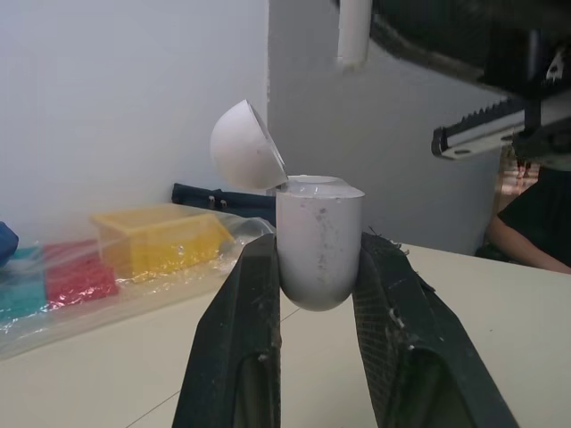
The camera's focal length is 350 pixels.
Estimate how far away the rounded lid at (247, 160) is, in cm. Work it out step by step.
Actual size ≈ 1.9 cm
Opposite edges: (224, 114), (262, 189)
Size in pixels = sqrt((262 - 224)^2 + (189 - 114)^2) = 84 px
Distance from the camera = focal length * actual size / size in pixels = 350 * 1.9 / 84 = 7.9 cm
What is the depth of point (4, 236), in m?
0.41
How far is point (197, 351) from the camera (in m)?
0.06
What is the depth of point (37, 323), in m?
0.33
